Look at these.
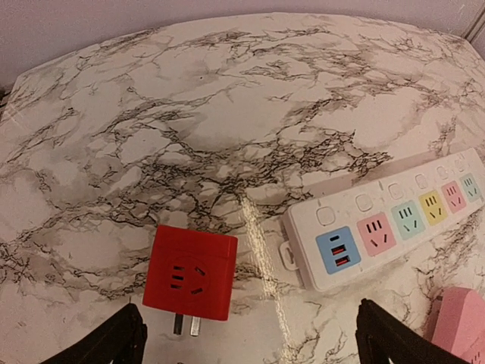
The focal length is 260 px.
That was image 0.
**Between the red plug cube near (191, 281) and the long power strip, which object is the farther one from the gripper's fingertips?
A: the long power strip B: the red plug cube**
A

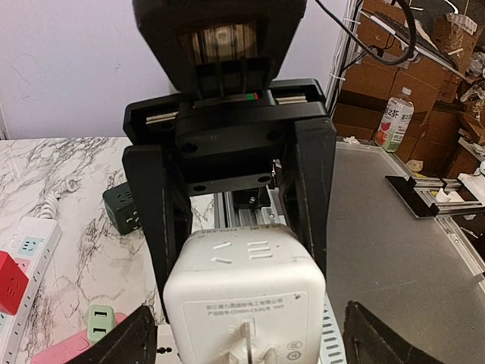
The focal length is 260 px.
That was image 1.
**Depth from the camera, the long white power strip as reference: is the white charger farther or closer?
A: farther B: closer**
B

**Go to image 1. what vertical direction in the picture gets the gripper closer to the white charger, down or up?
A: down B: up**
B

